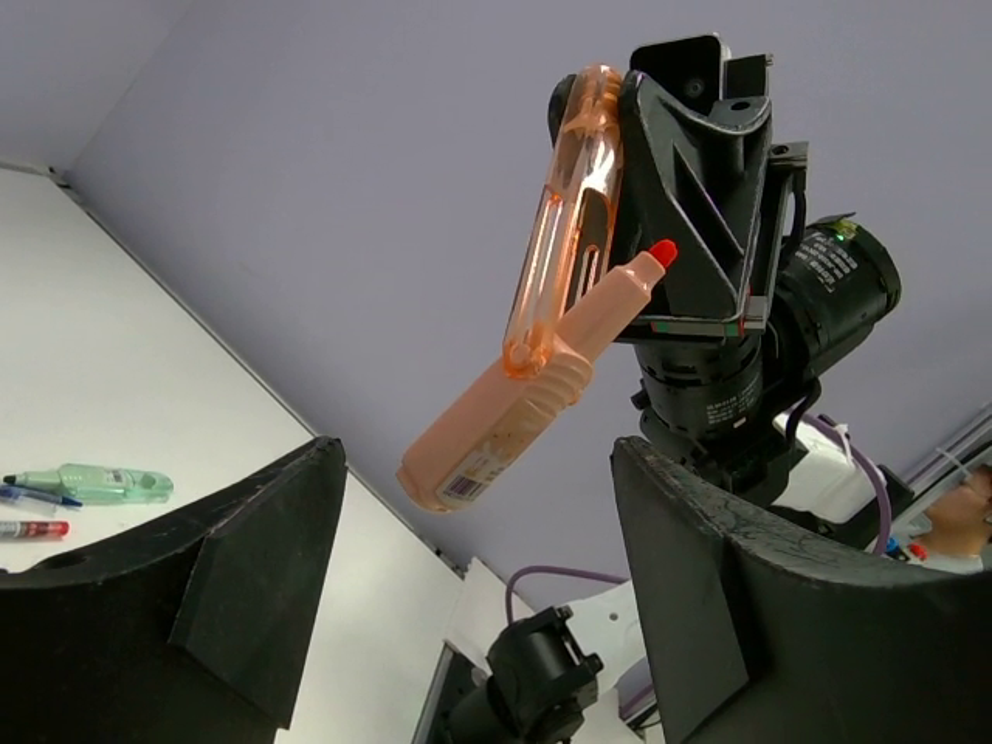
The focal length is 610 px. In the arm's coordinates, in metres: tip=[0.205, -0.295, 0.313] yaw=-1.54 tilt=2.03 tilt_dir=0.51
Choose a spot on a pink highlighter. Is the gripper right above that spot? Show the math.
Pink highlighter: pixel (574, 310)
Where the gripper would land: below the picture
Error right in the picture ~ -0.010 m
Error up in the picture ~ -0.023 m (as if seen from straight overhead; perspective puts the point's pixel above the landing spot)
Picture right, in the arm's axes = (cos(yaw), sin(yaw)) = (cos(-1.54), sin(-1.54)) = (0.031, -1.000)
Picture up, in the arm's axes = (-sin(yaw), cos(yaw)) = (1.000, 0.031)
Move = error right * picture right + error up * picture up = -0.010 * (0.031, -1.000) + (-0.023) * (1.000, 0.031) = (-0.023, 0.009) m
New position = tip + move = (0.205, -0.295) + (-0.023, 0.009) = (0.182, -0.286) m
Length of the move = sqrt((-0.023)**2 + 0.009**2) = 0.025 m
Lined up (within 0.02 m)? 0.025 >= 0.02, so no
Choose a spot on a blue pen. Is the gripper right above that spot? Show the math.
Blue pen: pixel (11, 495)
Where the gripper would land: below the picture
Error right in the picture ~ -0.150 m
Error up in the picture ~ 0.214 m
Picture right, in the arm's axes = (cos(yaw), sin(yaw)) = (cos(-1.54), sin(-1.54)) = (0.031, -1.000)
Picture up, in the arm's axes = (-sin(yaw), cos(yaw)) = (1.000, 0.031)
Move = error right * picture right + error up * picture up = -0.150 * (0.031, -1.000) + 0.214 * (1.000, 0.031) = (0.209, 0.157) m
New position = tip + move = (0.205, -0.295) + (0.209, 0.157) = (0.414, -0.138) m
Length of the move = sqrt(0.209**2 + 0.157**2) = 0.261 m
Lined up (within 0.02 m)? 0.261 >= 0.02, so no
